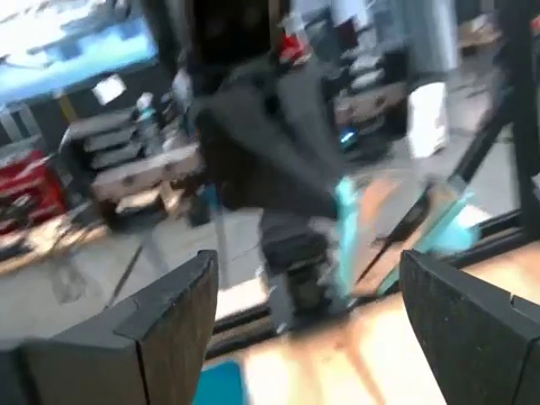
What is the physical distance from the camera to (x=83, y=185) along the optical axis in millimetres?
166

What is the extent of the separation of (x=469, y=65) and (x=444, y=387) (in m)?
5.200

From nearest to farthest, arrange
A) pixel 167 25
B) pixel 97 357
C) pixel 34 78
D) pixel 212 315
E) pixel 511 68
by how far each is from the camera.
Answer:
pixel 97 357
pixel 212 315
pixel 167 25
pixel 511 68
pixel 34 78

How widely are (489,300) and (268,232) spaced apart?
0.425 metres

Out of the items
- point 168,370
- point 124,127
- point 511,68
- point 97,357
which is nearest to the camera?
point 97,357

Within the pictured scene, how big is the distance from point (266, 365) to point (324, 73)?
0.418m

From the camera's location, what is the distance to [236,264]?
2.484m

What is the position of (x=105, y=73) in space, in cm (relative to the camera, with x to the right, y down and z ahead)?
(-180.5, -141.2, 403.1)

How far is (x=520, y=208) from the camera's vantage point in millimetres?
534

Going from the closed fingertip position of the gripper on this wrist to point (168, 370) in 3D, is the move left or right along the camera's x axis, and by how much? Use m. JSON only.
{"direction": "left", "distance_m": 0.032}

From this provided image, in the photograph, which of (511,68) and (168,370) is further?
(511,68)

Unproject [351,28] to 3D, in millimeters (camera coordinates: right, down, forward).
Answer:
(777, -1653, 3443)

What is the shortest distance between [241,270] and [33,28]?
3.631m

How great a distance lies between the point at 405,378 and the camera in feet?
1.298

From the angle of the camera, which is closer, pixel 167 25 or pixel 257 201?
pixel 257 201

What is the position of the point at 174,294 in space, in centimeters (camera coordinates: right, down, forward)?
(-2.0, 1.9, 7.6)

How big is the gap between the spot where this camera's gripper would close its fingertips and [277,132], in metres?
0.071

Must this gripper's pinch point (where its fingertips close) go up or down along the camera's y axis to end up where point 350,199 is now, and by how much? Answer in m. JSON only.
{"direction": "up", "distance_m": 0.021}

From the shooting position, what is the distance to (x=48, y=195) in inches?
148.67

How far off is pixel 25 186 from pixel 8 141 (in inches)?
22.45

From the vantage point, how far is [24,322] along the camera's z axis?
259.4 centimetres

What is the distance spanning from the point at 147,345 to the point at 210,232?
10.108 ft

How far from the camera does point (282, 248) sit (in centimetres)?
48.9

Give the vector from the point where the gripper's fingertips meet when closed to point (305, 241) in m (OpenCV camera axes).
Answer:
(0.035, 0.032, 0.378)

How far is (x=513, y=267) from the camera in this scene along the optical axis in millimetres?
500

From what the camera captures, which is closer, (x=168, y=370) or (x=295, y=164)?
(x=168, y=370)

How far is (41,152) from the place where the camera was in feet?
12.359
